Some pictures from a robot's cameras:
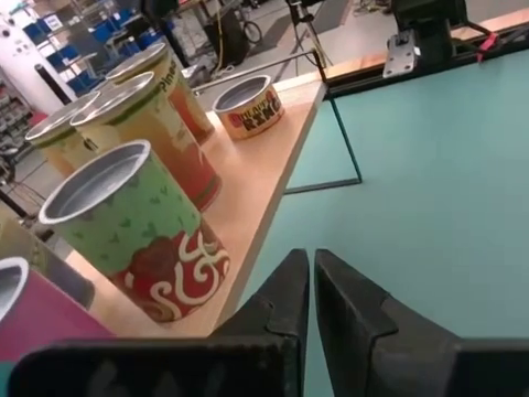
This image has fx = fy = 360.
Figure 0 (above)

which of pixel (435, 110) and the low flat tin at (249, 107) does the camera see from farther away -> pixel (435, 110)
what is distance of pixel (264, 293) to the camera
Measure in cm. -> around 7.4 cm
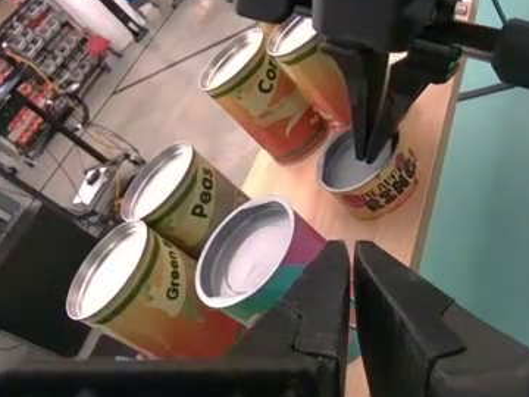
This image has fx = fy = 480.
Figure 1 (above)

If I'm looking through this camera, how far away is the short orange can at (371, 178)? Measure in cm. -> around 28.8 cm
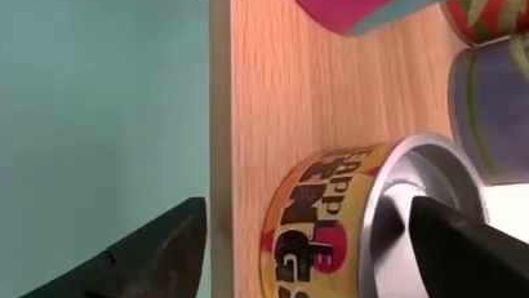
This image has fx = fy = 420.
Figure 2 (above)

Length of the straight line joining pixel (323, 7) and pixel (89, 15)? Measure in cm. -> around 16.1 cm
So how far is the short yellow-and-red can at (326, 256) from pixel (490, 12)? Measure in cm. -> around 14.6 cm
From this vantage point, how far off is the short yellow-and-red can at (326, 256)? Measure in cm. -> around 9.4 cm
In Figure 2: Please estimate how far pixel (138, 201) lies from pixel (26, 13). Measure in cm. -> around 11.4 cm
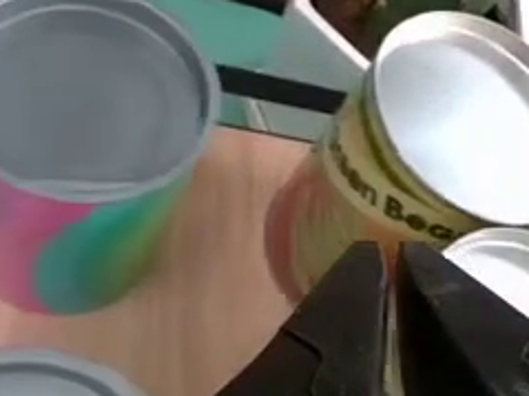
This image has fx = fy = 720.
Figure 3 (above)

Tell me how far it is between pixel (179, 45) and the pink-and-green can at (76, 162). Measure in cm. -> around 4.4 cm
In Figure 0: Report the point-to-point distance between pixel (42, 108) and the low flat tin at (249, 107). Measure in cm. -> around 578.7 cm
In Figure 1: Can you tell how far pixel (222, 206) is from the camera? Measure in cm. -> around 32.7 cm
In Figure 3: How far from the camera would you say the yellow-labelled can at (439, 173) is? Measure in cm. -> around 17.8 cm
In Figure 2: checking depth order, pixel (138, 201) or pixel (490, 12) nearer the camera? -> pixel (490, 12)
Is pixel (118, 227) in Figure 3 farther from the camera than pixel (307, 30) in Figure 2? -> yep
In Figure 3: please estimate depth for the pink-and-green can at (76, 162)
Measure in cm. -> around 17.1 cm
